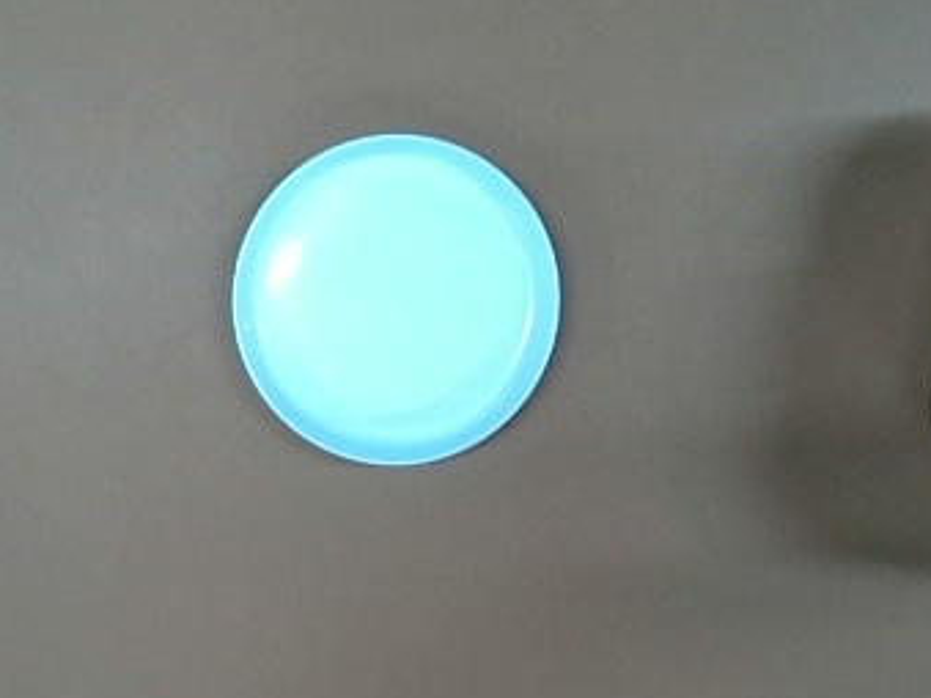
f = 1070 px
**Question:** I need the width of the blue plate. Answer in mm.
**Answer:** about 185 millimeters

